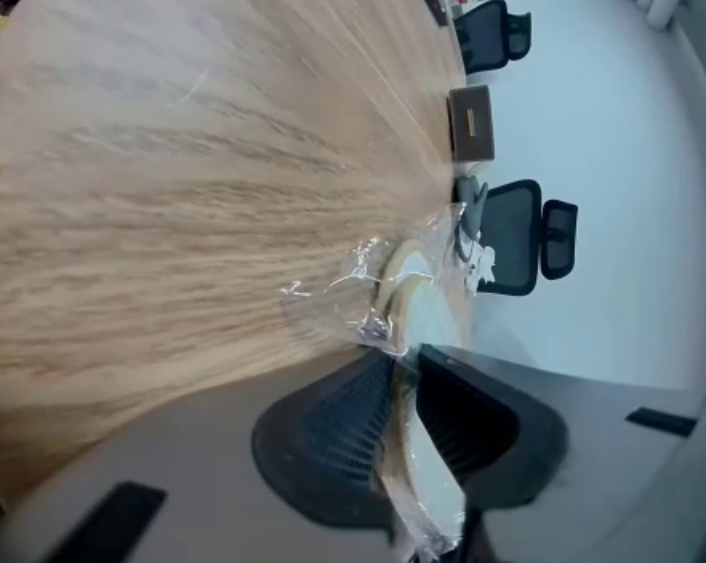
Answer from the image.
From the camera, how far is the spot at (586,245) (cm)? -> 101.7
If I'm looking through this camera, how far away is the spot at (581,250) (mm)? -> 1037
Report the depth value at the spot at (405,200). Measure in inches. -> 6.3
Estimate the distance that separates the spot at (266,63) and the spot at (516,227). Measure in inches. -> 41.9
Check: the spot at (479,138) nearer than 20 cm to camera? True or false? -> False.
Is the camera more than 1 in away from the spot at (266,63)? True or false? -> True.
